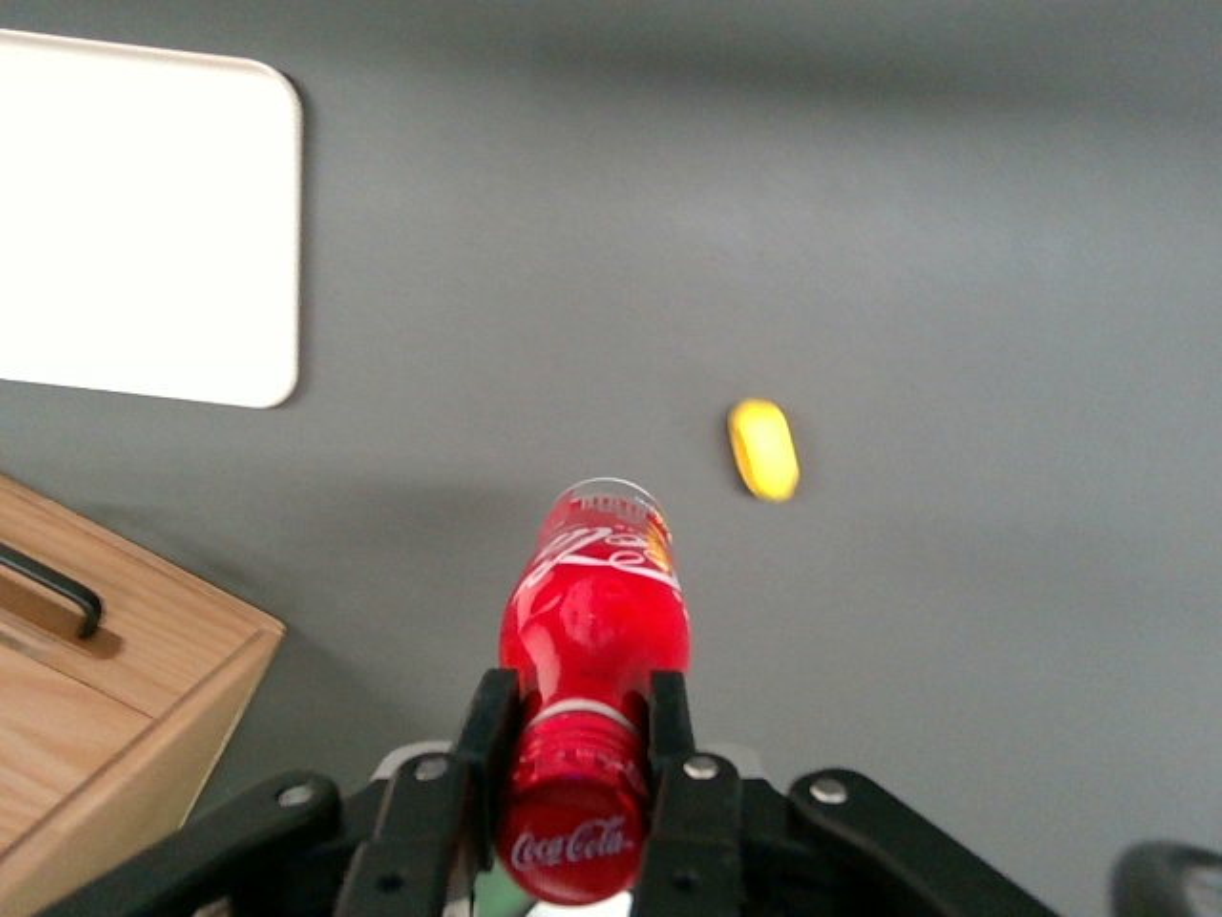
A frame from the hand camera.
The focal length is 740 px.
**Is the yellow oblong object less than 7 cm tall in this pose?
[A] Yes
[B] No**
A

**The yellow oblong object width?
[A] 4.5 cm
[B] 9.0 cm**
A

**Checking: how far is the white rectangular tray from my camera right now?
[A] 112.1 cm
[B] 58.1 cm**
B

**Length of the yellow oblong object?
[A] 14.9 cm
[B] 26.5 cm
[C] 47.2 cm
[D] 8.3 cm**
D

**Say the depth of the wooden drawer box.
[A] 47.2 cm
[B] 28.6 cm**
A

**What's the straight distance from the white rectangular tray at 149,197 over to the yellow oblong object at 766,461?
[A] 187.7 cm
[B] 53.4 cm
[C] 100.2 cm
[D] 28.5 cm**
B

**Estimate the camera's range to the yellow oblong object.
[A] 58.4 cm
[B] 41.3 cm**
A

